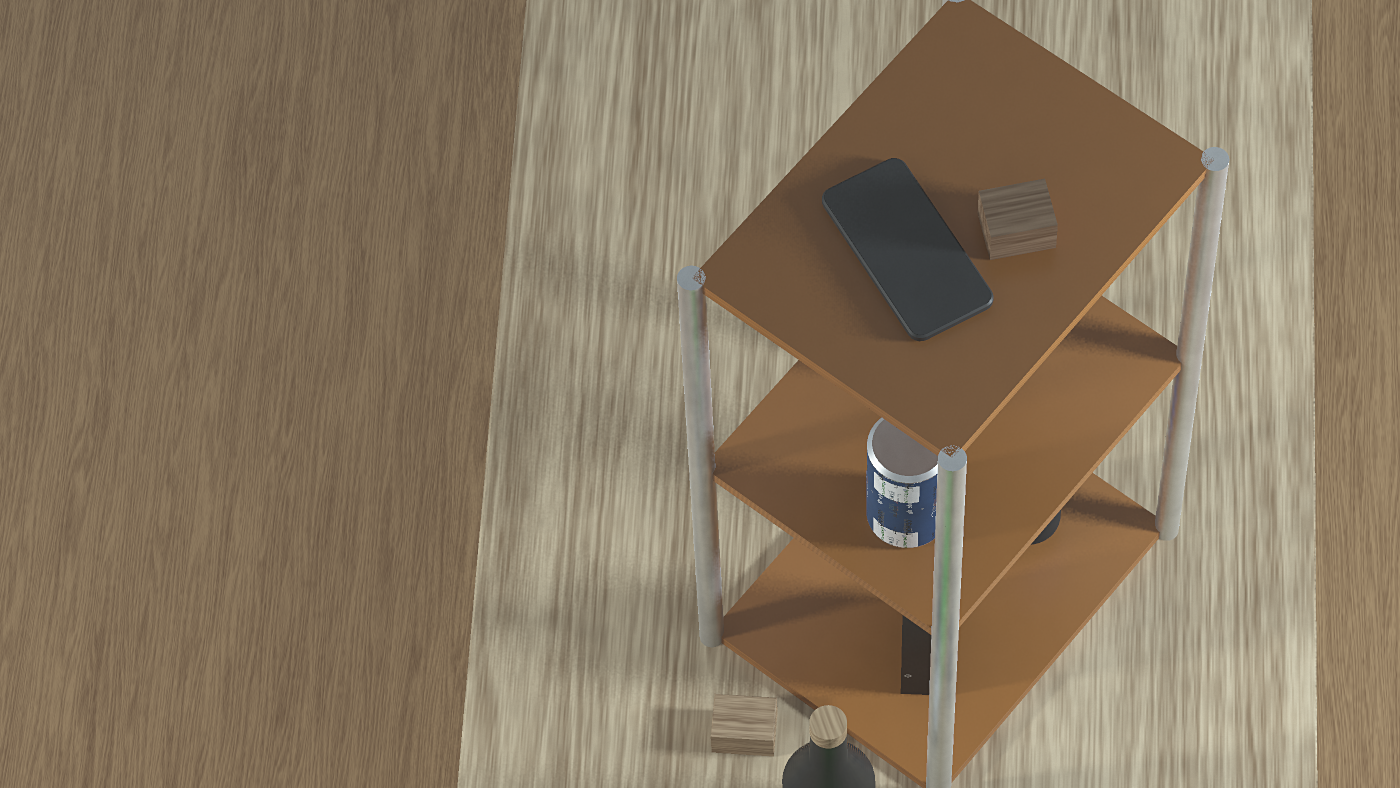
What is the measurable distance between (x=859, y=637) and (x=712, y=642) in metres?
0.128

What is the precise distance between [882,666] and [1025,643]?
0.126m

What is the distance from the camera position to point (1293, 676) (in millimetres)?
4082

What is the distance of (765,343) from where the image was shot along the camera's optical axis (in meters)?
4.254

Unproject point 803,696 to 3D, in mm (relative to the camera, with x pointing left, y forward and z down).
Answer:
(-89, 4073, 261)

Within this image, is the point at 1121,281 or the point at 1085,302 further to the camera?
the point at 1121,281

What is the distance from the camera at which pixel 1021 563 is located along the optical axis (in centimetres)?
412.8

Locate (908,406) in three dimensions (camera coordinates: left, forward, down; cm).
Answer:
(-15.5, 350.7, 0.9)

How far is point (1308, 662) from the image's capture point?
4088mm

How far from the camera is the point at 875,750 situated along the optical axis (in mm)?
4052

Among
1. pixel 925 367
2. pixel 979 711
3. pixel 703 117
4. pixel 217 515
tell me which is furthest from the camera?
pixel 217 515

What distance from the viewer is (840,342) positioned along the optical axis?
139.15 inches

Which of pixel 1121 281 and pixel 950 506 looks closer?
pixel 950 506

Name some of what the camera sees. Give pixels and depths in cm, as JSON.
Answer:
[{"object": "can", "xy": [900, 487], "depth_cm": 369.8}]

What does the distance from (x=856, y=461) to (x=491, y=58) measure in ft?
5.264

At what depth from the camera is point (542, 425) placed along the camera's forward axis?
4220mm

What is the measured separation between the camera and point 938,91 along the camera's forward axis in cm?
363.8

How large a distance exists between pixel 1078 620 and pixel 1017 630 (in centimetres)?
5.4
